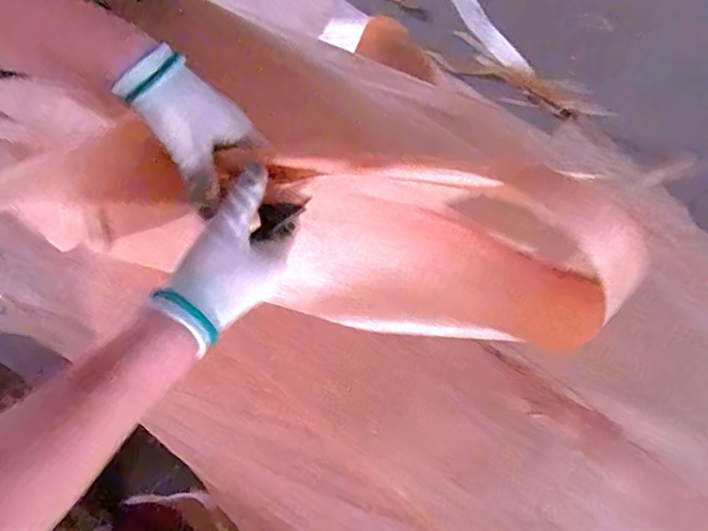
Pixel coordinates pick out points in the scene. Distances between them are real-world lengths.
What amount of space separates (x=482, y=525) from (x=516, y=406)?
0.124 meters

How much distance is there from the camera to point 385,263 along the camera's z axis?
482 mm

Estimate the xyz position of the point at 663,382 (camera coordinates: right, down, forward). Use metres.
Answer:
(0.353, 0.134, 0.620)

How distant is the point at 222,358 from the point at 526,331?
1.041ft

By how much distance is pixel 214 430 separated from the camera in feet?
1.952

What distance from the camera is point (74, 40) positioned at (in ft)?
1.169

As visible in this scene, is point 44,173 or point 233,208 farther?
point 44,173

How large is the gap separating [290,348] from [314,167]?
0.262 metres

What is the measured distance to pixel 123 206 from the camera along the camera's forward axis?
43.2 centimetres

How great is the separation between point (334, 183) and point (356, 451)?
281 millimetres

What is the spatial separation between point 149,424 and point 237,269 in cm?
40.6

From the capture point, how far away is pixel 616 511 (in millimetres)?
563

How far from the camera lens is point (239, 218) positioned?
0.367 metres

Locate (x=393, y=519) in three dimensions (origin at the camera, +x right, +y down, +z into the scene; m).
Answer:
(0.039, 0.254, 0.527)

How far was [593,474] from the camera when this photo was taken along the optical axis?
567mm

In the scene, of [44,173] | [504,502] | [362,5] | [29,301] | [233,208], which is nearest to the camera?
[233,208]

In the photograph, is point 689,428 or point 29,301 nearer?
point 689,428

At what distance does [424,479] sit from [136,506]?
663 mm

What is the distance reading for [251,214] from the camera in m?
0.376

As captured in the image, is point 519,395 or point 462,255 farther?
point 519,395

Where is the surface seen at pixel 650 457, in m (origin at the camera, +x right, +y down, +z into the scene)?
(0.321, 0.209, 0.587)

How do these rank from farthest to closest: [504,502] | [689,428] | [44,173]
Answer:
[689,428] > [504,502] > [44,173]

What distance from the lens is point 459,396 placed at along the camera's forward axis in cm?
57.0
